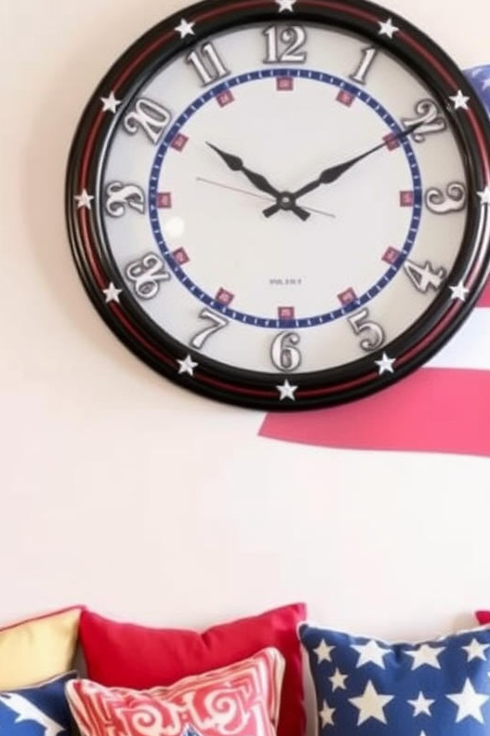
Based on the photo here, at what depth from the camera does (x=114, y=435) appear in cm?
336

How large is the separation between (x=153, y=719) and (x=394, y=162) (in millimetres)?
1256

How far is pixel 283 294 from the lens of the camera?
333 centimetres

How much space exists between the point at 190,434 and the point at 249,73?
784mm

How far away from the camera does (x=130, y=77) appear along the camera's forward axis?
331 centimetres

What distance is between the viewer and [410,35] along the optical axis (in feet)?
10.8

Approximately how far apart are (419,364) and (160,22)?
0.91 m

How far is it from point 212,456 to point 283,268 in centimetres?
43

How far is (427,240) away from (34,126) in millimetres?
878

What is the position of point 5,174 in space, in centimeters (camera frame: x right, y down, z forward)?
(-51, -42, 338)

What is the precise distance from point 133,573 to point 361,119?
42.7 inches

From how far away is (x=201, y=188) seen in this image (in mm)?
3341

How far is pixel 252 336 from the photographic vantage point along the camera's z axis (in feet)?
10.9

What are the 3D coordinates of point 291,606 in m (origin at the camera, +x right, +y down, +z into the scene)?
(0.10, 0.50, 3.32)

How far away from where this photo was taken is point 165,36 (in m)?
3.31

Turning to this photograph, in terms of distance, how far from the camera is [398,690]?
10.0 ft

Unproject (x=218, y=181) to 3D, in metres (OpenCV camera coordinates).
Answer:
(-0.06, -0.40, 3.34)

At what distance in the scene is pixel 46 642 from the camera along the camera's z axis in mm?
3258
